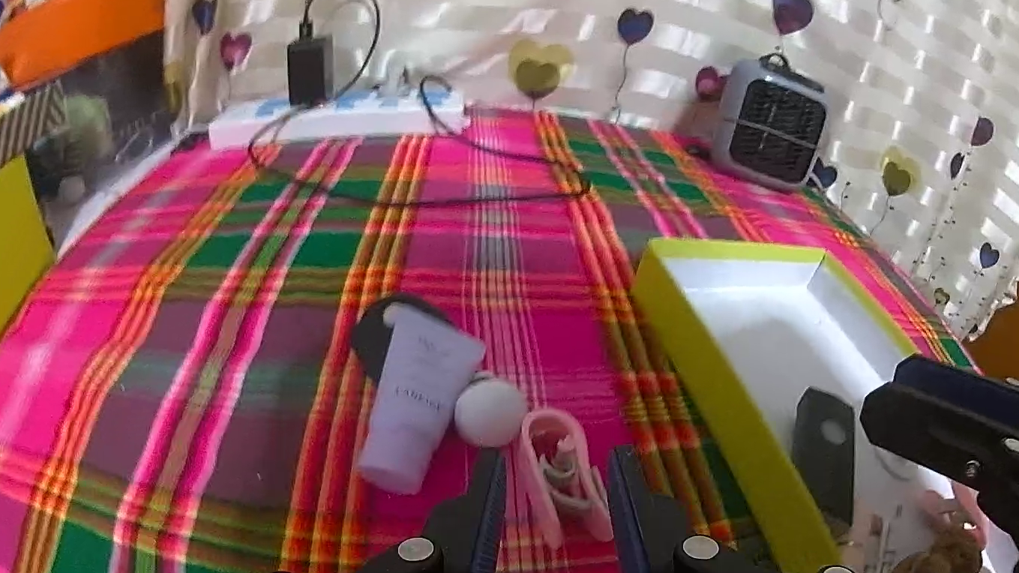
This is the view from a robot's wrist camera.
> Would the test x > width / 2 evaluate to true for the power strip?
no
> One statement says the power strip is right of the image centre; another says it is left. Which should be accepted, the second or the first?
the second
